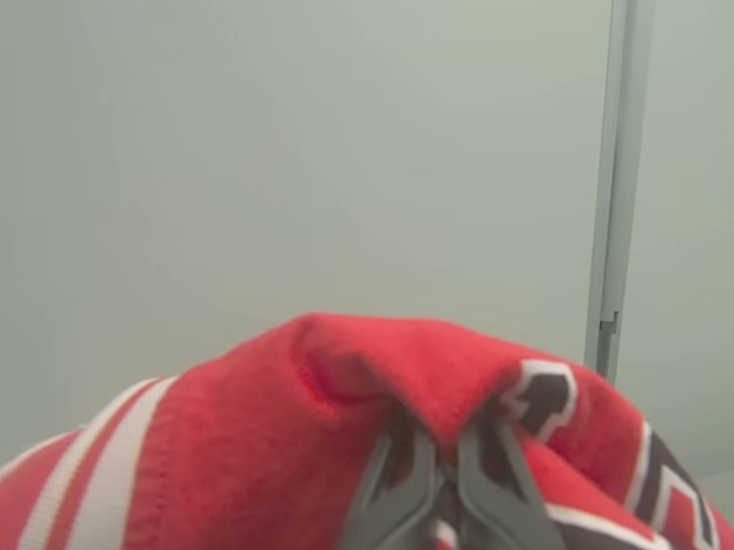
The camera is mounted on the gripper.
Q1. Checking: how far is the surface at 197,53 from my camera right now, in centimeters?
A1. 63.7 cm

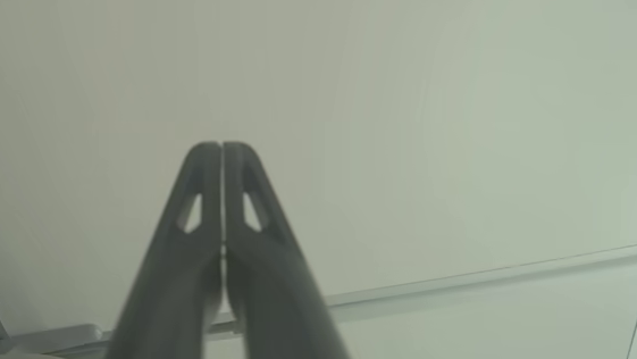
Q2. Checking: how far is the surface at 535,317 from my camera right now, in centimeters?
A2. 111.4 cm

